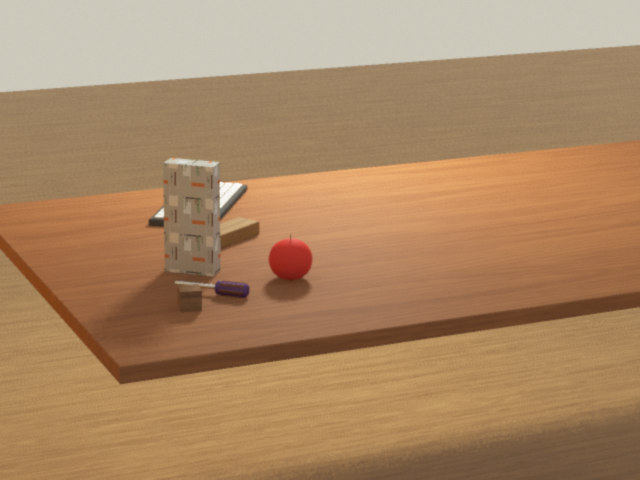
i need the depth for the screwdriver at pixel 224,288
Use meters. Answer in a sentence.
From where the picture was taken, the screwdriver at pixel 224,288 is about 2.87 m away.
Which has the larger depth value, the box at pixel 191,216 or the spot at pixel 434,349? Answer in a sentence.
Of the box at pixel 191,216 and the spot at pixel 434,349, the more remote from the camera is the spot at pixel 434,349.
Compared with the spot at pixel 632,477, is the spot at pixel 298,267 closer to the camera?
Yes.
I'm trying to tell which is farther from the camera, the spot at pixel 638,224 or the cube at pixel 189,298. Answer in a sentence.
In terms of distance to the camera, between the spot at pixel 638,224 and the cube at pixel 189,298 the larger belongs to the spot at pixel 638,224.
